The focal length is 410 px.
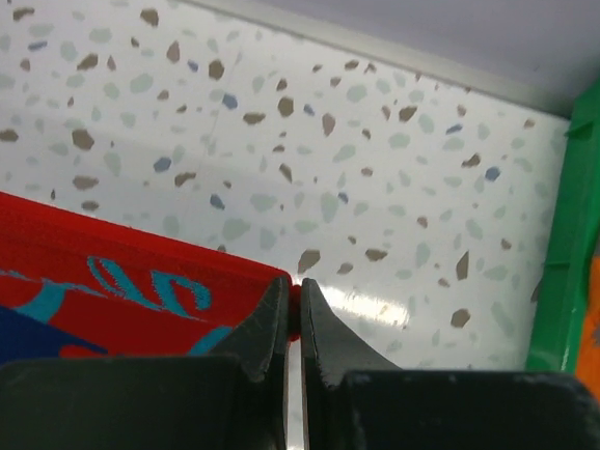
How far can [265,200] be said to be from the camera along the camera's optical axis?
1.159 ft

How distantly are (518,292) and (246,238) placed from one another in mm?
245

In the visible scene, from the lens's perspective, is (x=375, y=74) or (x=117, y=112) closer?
(x=117, y=112)

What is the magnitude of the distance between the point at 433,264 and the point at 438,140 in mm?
115

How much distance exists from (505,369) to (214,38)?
39.8cm

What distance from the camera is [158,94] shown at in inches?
14.21

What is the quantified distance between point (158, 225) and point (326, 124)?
17.1 centimetres

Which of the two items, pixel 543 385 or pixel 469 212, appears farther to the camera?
pixel 469 212

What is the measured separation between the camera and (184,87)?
364 mm

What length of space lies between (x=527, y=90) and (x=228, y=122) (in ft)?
0.958

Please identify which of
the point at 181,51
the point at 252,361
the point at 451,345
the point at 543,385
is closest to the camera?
the point at 543,385

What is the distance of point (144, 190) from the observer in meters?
0.346

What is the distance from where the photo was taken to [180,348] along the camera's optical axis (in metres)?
0.315

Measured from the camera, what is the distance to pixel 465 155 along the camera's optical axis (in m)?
0.377

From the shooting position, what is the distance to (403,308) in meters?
0.348

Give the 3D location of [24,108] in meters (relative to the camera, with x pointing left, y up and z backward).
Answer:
(0.236, 0.100, -0.348)

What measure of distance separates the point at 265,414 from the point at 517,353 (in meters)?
0.370

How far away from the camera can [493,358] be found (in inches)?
13.68

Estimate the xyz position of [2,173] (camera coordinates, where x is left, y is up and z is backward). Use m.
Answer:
(0.248, 0.043, -0.337)

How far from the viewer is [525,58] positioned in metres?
0.385

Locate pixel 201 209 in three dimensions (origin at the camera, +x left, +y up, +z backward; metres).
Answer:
(0.083, 0.013, -0.347)

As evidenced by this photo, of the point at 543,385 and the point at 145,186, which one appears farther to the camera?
the point at 145,186

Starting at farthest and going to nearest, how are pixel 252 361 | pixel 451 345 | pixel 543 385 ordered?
pixel 451 345
pixel 252 361
pixel 543 385
